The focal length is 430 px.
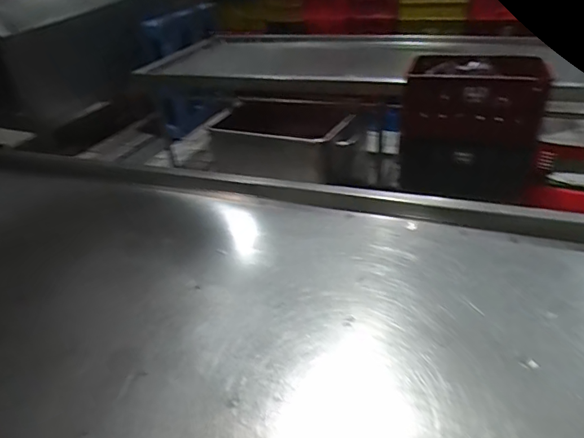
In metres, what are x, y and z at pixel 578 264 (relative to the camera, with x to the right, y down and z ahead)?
(0.572, 0.091, 0.861)

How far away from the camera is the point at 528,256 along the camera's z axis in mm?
905

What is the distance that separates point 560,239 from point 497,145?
2.614ft

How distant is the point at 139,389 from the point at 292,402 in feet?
0.805

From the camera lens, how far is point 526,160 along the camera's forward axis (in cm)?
172.1

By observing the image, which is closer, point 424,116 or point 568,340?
point 568,340

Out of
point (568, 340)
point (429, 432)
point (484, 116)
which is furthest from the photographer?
point (484, 116)

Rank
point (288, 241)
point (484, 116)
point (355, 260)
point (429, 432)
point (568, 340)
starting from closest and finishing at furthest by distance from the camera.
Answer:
point (429, 432), point (568, 340), point (355, 260), point (288, 241), point (484, 116)

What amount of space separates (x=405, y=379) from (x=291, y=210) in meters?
0.556

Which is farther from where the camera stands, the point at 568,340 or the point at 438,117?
the point at 438,117

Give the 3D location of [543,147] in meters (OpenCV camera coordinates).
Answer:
(1.270, -0.363, 2.175)

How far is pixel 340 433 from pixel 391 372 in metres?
0.132

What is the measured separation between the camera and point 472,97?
1.572 meters

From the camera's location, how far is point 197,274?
3.085 ft

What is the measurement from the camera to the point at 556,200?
1.763 metres

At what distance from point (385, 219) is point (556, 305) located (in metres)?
0.385

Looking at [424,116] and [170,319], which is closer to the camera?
[170,319]

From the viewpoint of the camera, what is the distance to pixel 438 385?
67.6cm

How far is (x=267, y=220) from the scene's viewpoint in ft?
3.641

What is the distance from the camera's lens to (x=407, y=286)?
2.807 ft

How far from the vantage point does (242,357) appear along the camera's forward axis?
0.725 metres

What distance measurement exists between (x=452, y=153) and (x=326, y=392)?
4.290 feet

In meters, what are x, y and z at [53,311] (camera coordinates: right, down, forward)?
(-0.673, 0.260, 1.214)
